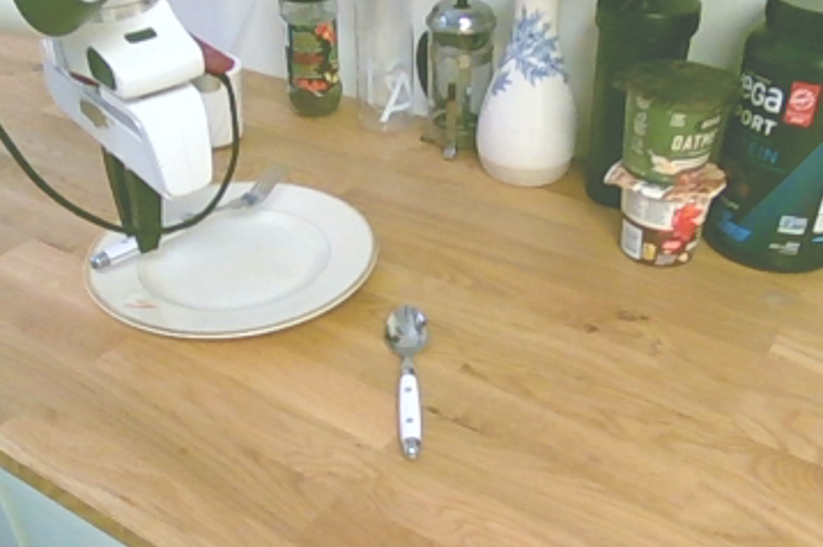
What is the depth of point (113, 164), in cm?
71.8
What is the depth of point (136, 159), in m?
0.66
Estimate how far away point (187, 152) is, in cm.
62.8
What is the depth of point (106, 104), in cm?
66.3
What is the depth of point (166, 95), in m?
0.61
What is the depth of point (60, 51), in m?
0.62
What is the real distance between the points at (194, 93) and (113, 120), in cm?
7.8
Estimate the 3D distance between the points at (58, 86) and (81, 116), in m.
0.04
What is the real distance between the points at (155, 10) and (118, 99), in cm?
6.9
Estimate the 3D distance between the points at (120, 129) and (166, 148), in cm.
6.4
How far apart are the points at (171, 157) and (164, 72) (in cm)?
5.6
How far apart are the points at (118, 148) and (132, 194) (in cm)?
4.9
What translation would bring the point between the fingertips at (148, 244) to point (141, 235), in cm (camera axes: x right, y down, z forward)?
0.1, -0.5, -2.5
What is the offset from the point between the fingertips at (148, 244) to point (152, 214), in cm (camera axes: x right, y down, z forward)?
1.3, -2.1, -3.2
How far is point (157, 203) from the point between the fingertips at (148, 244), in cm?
5.0
